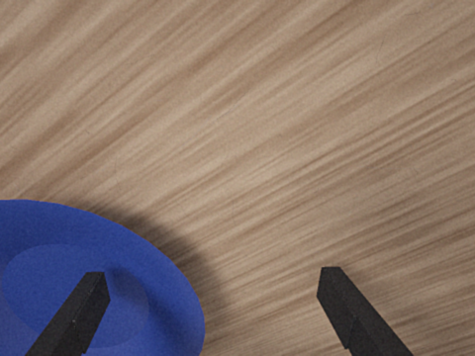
Q1. In the end effector frame, what up/down move lines me up with pixel (258, 353)? Reply in plain English.
A1. Nudge it 7.3cm down.

Q2. In this image, how far are the gripper's fingertips from the plate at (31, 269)? Reply in plain English.
A2. I'd put it at 9.9cm.

Q3. How far does pixel (452, 351) sit to either side of the jaws? Reply in plain English.
A3. 15.6cm right, approximately.

Q4. Determine how far the end effector tips are from pixel (422, 141). Reply in plain English.
A4. Close to 11.3cm.

Q5. How far ahead along the tool axis is pixel (452, 351) from the TCP? Reply in plain English.
A5. Pixel (452, 351): 1.1cm.

